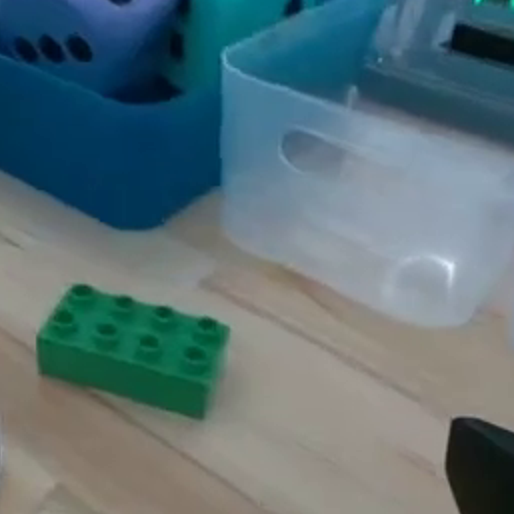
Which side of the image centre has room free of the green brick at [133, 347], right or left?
right
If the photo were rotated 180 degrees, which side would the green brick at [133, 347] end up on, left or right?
right
